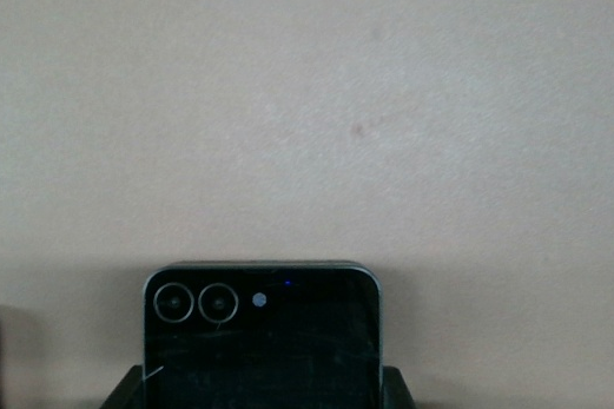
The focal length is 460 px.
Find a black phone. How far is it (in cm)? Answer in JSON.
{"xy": [262, 360], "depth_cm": 13.2}
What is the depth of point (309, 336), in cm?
13.2
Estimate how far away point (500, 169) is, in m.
0.146
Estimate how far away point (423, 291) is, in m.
0.147
